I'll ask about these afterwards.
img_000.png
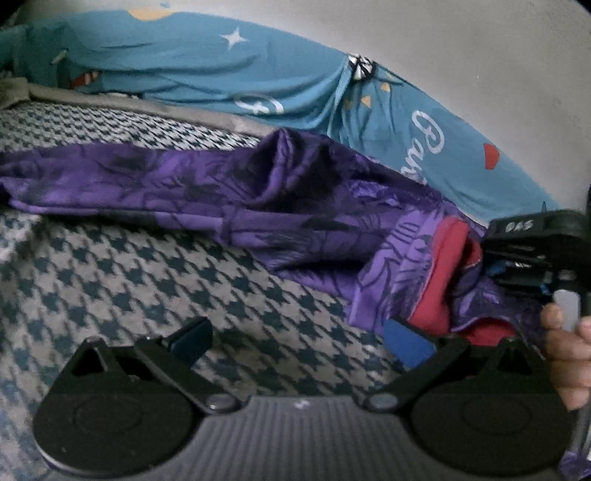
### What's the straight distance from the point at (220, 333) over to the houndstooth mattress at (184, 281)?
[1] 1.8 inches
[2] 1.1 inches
1

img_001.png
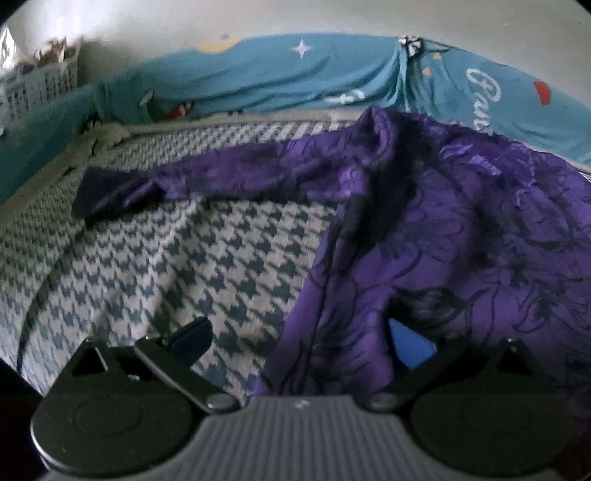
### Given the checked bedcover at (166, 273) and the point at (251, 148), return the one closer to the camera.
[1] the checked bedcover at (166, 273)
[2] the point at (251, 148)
1

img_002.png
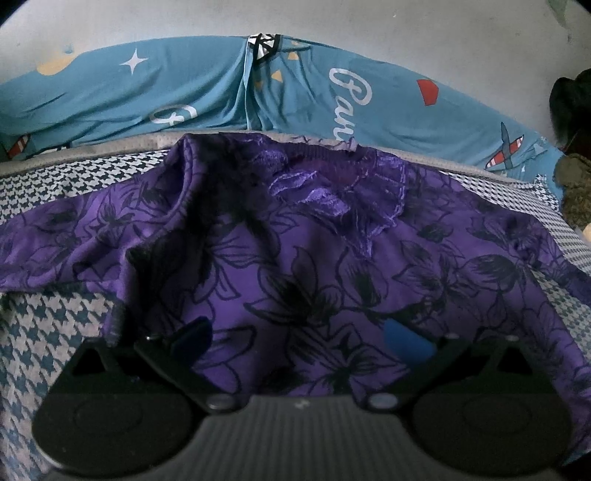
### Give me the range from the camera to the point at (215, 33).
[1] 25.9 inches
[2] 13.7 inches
2

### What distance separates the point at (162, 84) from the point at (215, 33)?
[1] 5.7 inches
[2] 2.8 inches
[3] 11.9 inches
1

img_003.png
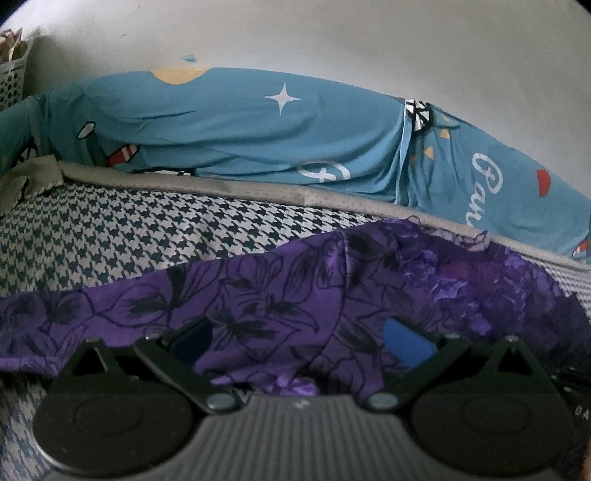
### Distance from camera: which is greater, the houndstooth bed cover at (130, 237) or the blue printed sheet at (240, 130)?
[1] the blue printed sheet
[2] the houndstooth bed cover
1

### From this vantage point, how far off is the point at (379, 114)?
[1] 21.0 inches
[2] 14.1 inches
2

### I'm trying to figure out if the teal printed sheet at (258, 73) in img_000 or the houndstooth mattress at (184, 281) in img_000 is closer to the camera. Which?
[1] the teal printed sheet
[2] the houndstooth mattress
2

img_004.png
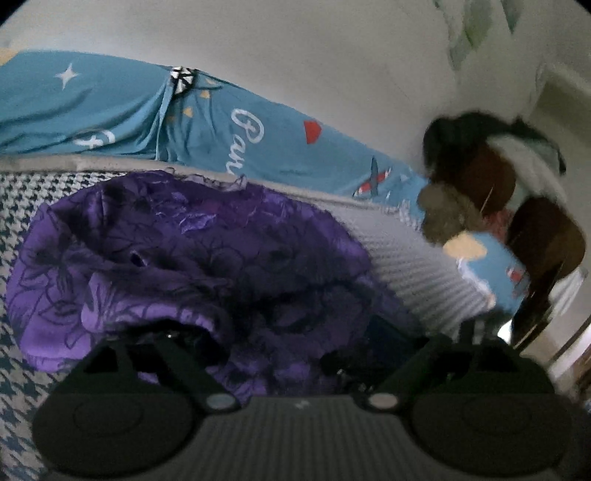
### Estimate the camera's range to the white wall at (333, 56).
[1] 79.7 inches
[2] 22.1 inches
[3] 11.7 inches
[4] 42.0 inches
2

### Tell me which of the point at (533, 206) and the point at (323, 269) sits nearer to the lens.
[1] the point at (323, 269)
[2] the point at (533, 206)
1

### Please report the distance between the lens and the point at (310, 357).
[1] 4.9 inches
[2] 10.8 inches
2

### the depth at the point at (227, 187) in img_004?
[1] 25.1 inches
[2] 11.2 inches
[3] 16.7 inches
3

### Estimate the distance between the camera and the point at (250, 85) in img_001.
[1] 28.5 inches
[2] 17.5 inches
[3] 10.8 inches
2

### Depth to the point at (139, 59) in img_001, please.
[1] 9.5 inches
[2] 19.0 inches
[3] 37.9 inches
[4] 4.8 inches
2

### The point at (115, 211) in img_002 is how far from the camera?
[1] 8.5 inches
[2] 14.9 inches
1

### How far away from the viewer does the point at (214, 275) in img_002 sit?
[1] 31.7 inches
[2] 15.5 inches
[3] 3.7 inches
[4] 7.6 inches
4

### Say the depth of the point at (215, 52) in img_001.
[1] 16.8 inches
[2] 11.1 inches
1

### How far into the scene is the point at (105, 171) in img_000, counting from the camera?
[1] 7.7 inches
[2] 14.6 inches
1

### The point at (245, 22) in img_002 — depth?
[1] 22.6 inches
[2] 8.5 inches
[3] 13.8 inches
3

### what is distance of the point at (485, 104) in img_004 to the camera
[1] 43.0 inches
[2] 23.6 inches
1

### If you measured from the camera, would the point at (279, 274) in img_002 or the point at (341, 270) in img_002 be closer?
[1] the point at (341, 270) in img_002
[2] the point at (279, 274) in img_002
2

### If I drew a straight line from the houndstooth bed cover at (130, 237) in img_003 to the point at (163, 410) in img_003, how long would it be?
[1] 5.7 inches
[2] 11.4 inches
2

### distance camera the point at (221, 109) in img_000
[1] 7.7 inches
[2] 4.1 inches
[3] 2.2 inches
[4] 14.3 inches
4

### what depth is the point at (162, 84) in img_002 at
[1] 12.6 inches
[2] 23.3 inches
1

